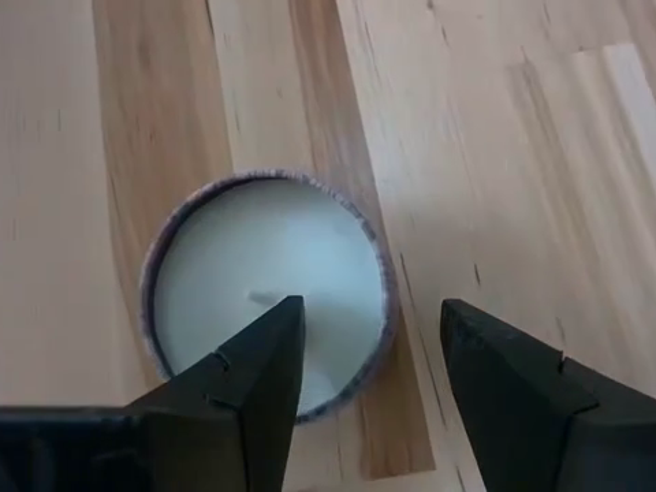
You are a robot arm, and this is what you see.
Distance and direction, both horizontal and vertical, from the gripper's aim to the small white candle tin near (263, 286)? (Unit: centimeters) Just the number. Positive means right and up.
(-2.8, +1.0)
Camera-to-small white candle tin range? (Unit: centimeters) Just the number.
11.0
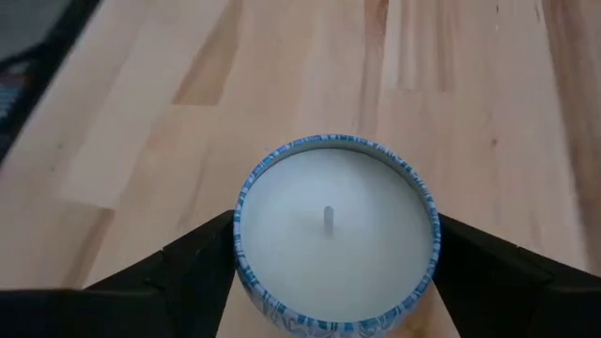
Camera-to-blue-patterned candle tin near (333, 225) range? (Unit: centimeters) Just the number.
9.7
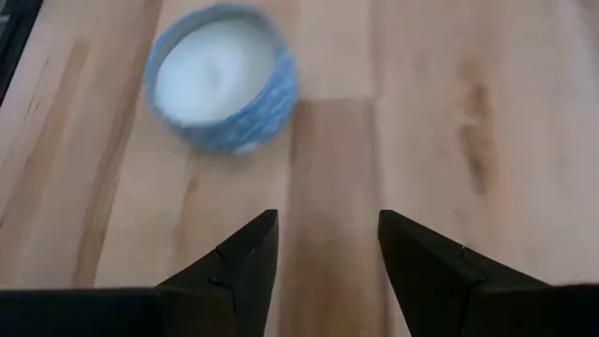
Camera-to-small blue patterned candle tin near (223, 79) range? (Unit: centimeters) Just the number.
12.5
